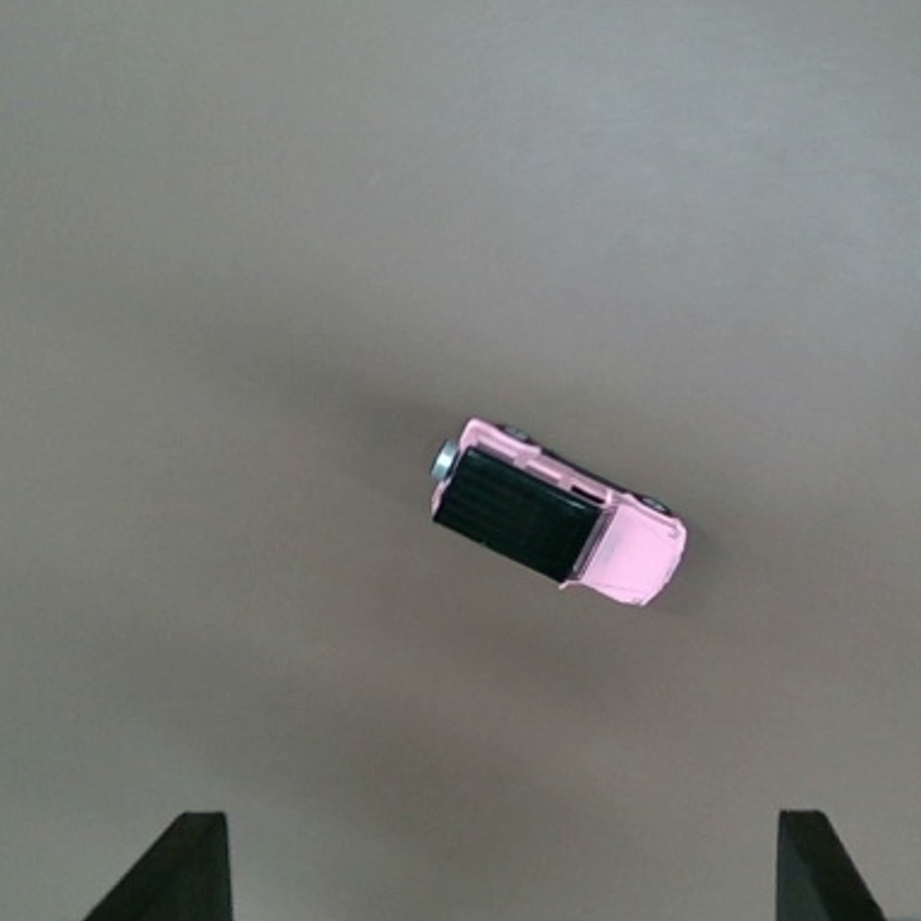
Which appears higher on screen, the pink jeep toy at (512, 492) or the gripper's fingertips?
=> the pink jeep toy at (512, 492)
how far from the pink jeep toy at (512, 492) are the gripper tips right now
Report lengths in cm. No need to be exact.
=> 28
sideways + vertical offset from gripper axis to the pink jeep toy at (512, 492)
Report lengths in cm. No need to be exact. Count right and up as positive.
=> [-1, 3]
